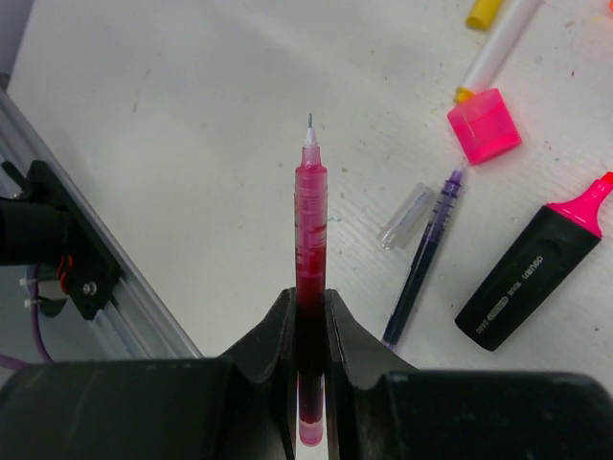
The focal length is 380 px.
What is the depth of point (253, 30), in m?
0.279
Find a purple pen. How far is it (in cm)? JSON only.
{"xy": [421, 264], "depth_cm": 20.7}
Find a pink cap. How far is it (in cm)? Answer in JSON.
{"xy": [486, 126], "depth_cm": 18.5}
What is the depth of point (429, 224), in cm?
20.5
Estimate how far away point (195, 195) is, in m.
0.309
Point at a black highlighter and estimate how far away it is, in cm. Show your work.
Position in the image: (532, 278)
Opposite edges: (520, 235), (564, 277)
Apparent size = sqrt((564 - 520)^2 + (277 - 235)^2) = 61 px
Physical size ≈ 2.6 cm
Distance = focal length * physical size / apparent size = 380 * 2.6 / 61 = 16.2 cm
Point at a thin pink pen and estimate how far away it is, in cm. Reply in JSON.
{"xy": [308, 212], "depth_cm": 10.9}
